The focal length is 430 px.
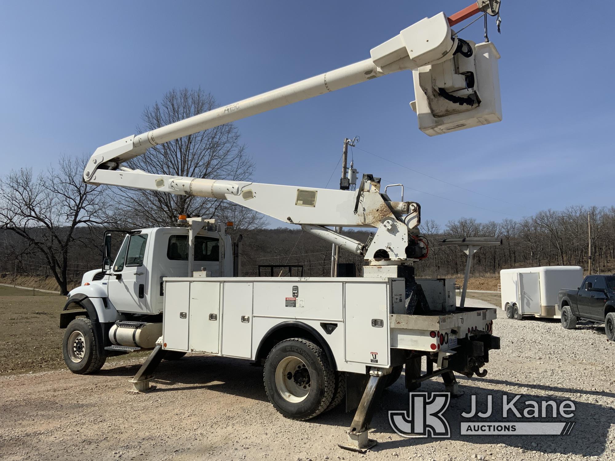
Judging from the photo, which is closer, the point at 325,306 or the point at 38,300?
the point at 325,306

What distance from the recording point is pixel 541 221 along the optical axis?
207ft

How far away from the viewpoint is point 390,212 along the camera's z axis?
18.3ft

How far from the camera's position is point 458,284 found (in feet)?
148

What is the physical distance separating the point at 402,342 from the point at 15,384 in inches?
274

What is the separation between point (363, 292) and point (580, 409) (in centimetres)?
378

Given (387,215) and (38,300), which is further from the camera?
(38,300)

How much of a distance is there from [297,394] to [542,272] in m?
15.8

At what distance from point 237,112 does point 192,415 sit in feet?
15.2

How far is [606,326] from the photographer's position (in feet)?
41.6

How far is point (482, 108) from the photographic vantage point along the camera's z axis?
16.4ft

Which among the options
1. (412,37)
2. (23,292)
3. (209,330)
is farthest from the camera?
(23,292)

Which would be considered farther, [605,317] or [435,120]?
[605,317]

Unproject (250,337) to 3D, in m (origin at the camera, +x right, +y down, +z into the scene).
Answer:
(-0.81, 1.53, 6.12)

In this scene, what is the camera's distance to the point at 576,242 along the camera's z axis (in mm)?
57688

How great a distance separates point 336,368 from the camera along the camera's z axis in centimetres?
534

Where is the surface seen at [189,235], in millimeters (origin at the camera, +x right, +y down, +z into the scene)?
(-2233, 90, 8086)

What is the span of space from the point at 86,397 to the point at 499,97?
24.0 feet

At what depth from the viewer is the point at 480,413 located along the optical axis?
19.3ft

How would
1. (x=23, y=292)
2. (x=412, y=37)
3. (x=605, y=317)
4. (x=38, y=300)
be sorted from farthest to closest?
(x=23, y=292), (x=38, y=300), (x=605, y=317), (x=412, y=37)

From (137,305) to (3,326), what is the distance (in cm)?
1028

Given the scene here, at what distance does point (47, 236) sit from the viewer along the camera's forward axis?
3766 centimetres

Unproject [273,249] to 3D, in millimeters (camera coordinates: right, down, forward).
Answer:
(-2435, 1343, 30250)
